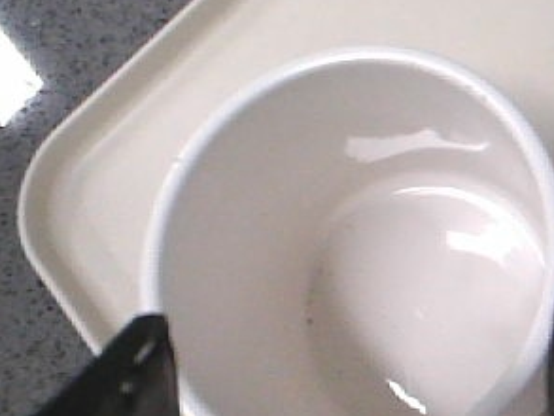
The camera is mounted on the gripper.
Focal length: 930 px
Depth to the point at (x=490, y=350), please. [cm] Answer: That's 26.9 centimeters.
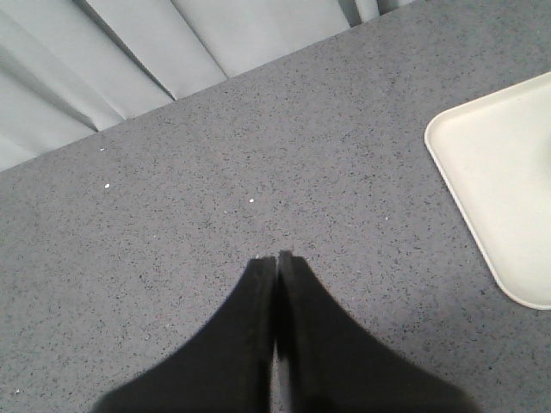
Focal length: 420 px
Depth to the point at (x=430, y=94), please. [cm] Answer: That's 48.8 centimeters.
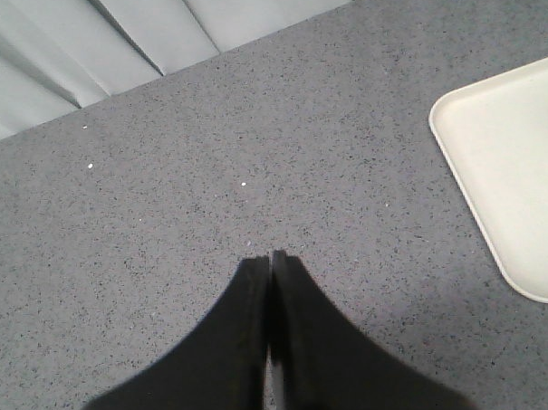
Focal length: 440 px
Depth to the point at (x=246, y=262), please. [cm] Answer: That's 11.7 centimeters.
